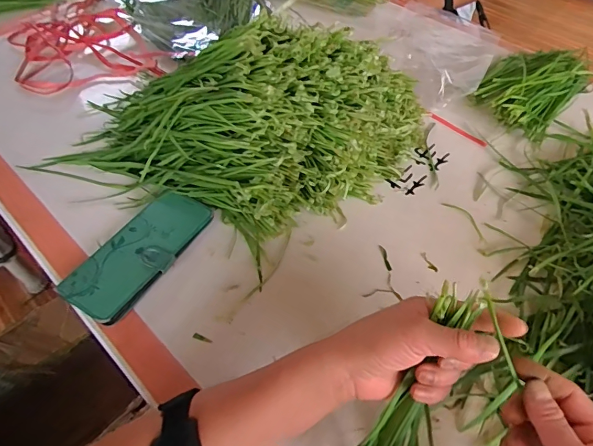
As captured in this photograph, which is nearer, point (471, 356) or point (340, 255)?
point (471, 356)

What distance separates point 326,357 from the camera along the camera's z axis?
0.31m

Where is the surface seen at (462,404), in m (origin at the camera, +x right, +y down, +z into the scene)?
(0.150, 0.161, 0.368)

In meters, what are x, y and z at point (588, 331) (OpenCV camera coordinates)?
(0.276, 0.101, 0.369)

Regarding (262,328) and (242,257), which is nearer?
(262,328)

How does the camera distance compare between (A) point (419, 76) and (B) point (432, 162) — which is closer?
(B) point (432, 162)

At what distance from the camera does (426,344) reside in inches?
11.24

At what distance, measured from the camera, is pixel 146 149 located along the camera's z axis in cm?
52.7

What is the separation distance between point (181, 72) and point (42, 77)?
0.969 ft

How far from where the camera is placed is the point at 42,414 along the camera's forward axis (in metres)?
1.01

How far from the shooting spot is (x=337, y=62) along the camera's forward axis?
17.71 inches

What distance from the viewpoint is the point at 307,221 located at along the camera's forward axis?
0.49m

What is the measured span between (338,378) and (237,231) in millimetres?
240

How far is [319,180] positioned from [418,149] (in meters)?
0.16

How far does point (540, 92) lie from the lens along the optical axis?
0.56 m

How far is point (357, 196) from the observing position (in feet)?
1.66

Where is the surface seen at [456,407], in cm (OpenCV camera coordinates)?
(14.4, 16.4, 36.7)

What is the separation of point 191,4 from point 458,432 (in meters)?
0.76

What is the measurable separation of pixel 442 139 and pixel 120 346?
466mm

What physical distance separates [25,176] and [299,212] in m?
0.36

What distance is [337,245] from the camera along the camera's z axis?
1.559 feet

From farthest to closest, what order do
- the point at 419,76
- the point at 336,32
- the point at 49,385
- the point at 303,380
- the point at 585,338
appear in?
the point at 49,385 > the point at 419,76 > the point at 336,32 > the point at 585,338 > the point at 303,380

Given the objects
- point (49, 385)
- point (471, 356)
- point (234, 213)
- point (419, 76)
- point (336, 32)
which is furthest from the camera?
point (49, 385)
